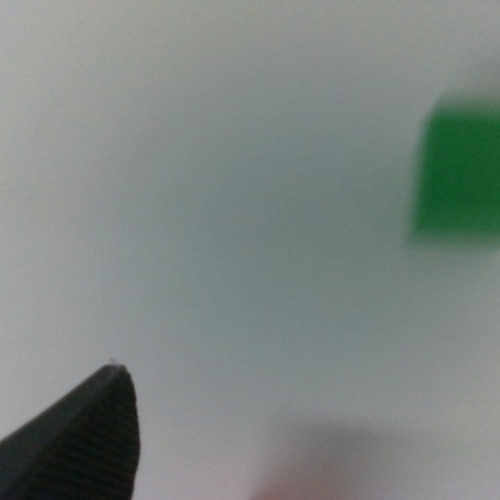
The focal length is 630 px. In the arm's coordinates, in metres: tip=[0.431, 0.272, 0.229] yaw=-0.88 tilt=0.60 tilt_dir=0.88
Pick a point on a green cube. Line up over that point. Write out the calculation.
Green cube: pixel (474, 189)
Going straight down, the gripper lands at: (359, 404)
Error right in the image ~ 0.056 m
Error up in the image ~ 0.096 m
Image right, in the arm's axes = (cos(yaw), sin(yaw)) = (cos(-0.88), sin(-0.88)) = (0.637, -0.771)
Image up, in the arm's axes = (-sin(yaw), cos(yaw)) = (0.771, 0.637)
Move = error right * image right + error up * image up = 0.056 * (0.637, -0.771) + 0.096 * (0.771, 0.637) = (0.110, 0.018) m
Target = tip + move = (0.431, 0.272) + (0.110, 0.018) = (0.541, 0.290) m
Distance to move = sqrt(0.110**2 + 0.018**2) = 0.111 m
Lined up before moving (within 0.02 m)? 0.111 >= 0.02, so no
